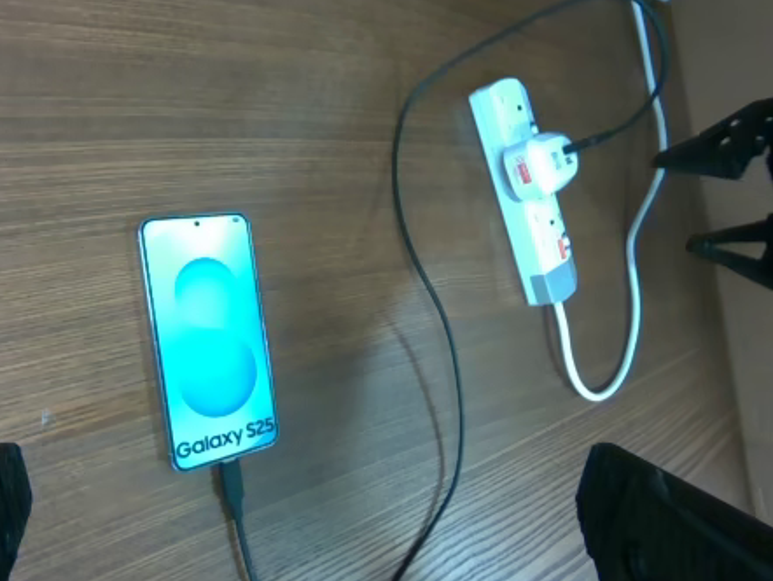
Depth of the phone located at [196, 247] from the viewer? about 335 mm
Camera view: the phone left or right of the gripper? left
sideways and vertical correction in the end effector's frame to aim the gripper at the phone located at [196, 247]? 66 mm left; 62 mm down
